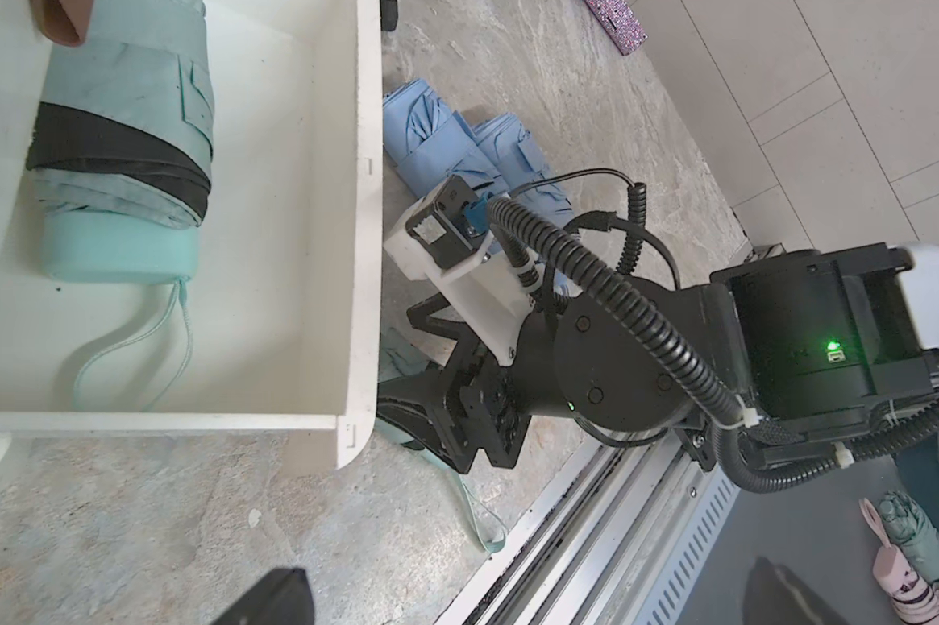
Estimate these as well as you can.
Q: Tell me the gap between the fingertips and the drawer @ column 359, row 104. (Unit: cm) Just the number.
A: 24.6
